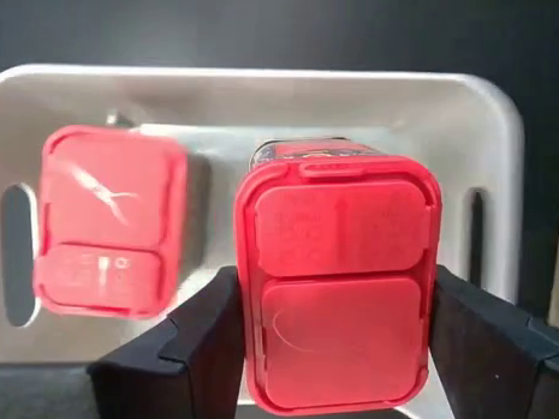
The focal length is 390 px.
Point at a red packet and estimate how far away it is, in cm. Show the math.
Location: (338, 282)
Opposite edges: (239, 277), (434, 277)
Apparent span = 434 - 239 = 195 px
True span ≈ 4.6 cm
Distance = focal length · true span / apparent span = 390 · 4.6 / 195 = 9.2 cm
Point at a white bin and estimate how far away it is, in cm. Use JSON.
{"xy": [245, 97], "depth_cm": 16.4}
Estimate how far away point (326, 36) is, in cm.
21.5
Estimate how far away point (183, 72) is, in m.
0.134
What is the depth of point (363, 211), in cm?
8.9
